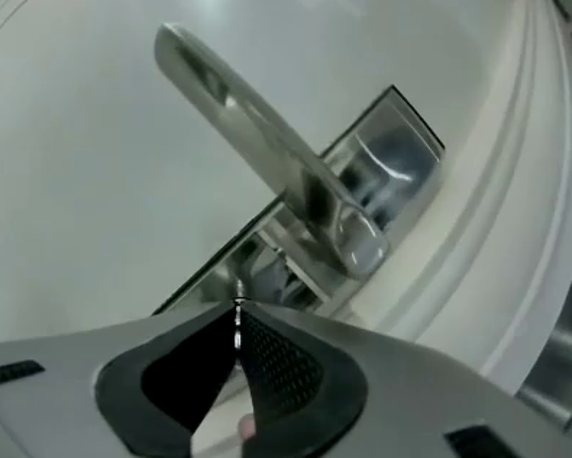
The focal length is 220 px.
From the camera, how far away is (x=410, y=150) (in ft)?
0.483

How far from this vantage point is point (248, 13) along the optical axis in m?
0.123

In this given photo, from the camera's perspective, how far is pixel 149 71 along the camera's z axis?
0.369 ft

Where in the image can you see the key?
[238,316]

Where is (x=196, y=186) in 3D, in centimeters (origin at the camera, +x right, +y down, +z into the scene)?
(-5.5, -2.6, 12.6)

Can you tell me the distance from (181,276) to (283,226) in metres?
0.070

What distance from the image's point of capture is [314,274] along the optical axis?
132mm

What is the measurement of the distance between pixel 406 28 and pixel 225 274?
0.863ft

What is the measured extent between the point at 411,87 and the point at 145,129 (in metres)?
0.209

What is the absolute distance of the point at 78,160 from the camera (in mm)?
107

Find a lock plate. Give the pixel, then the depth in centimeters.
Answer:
[388, 152], 14.4 centimeters

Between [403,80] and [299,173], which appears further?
[403,80]

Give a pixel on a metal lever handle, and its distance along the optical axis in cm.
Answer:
(259, 147), 7.3 cm

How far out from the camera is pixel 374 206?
0.143m

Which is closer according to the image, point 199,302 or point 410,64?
point 199,302

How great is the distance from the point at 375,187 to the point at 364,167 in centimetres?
1.5

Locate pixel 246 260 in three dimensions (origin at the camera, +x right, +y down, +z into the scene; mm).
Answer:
(-22, 18, 126)

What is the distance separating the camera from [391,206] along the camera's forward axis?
0.146 meters

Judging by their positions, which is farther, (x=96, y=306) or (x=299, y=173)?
(x=96, y=306)

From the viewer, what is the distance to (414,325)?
0.125 meters
